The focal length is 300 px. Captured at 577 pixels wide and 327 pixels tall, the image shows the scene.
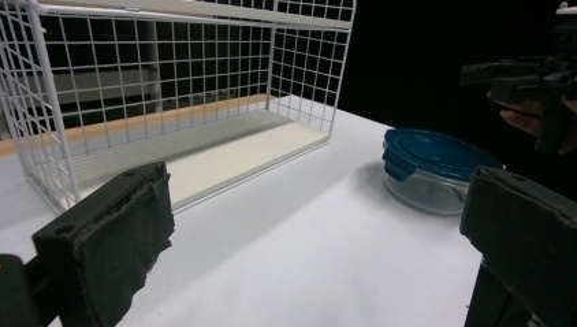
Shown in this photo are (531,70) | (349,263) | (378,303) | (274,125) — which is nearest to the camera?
(378,303)

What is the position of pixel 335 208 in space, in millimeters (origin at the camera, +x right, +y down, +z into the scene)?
(57, 54, 358)

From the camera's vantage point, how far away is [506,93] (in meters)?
0.31

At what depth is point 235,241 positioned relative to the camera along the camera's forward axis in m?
0.29

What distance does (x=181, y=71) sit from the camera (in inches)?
21.41

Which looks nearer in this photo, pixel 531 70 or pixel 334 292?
pixel 334 292

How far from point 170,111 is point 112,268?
54.1 centimetres

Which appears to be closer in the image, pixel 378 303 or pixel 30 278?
pixel 30 278

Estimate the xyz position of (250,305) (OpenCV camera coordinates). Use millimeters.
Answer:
(-29, 110, 228)

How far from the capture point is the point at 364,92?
0.85 metres

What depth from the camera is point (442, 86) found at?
0.71 m

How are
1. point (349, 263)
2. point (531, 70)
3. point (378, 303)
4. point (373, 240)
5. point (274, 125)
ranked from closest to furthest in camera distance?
point (378, 303)
point (349, 263)
point (373, 240)
point (531, 70)
point (274, 125)

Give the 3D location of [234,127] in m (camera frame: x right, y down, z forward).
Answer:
(-0.092, -0.060, 0.505)

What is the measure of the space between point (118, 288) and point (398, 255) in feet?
0.94

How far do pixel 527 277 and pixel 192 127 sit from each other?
18.68 inches

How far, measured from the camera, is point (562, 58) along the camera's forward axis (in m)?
0.34

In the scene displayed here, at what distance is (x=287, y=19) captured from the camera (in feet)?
1.09

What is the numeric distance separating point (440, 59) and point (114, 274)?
794mm

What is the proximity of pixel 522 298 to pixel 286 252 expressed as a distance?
0.23m

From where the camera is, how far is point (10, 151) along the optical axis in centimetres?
37.4

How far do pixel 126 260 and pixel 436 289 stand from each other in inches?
10.93

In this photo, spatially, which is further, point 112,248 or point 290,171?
point 290,171

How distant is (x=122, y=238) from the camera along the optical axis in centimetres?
6.6
